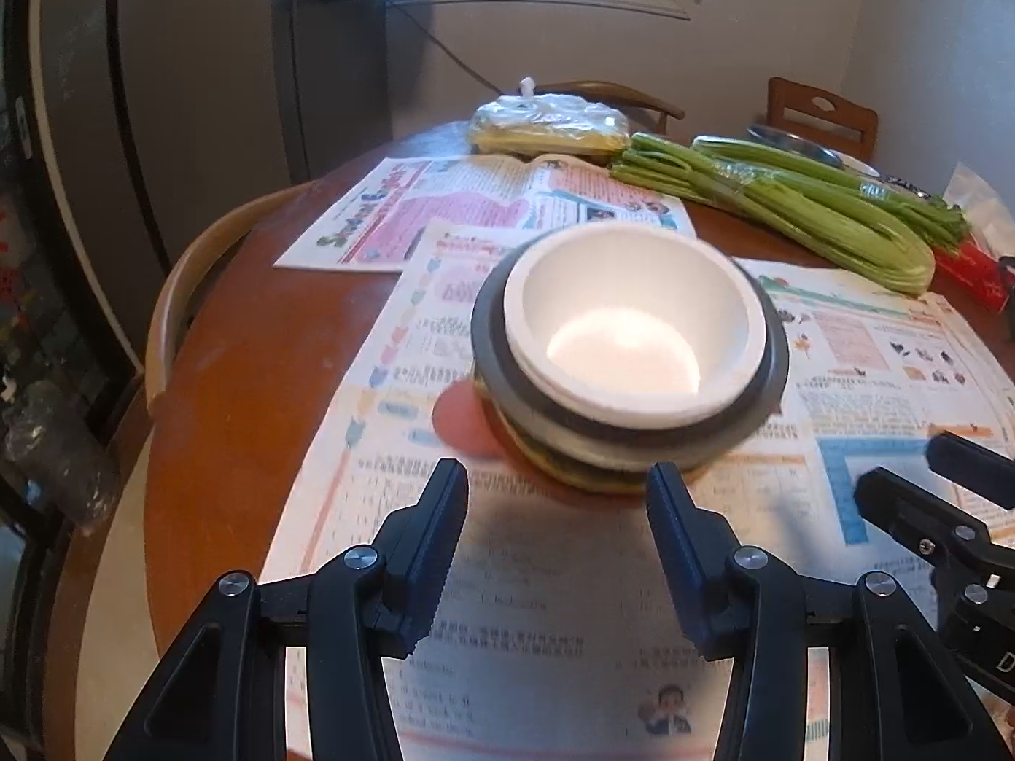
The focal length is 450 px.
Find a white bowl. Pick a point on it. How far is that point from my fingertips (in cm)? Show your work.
Where the fingertips would meet: pixel (561, 472), depth ≈ 13.1 cm
White bowl: pixel (632, 324), depth ≈ 23.1 cm
Ahead = object depth − fingertip depth = 23.1 − 13.1 = 10.0 cm
Right of the fingertips ≈ 3.7 cm
Down from the fingertips ≈ -5.0 cm
Distance = √(ahead² + right² + down²) = √(10.0² + 3.7² + (-5.0)²) = 11.8 cm
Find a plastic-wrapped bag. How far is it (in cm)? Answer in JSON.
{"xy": [523, 123], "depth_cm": 49.9}
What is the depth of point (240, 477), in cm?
19.0
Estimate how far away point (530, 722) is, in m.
0.130
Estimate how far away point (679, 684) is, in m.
0.143
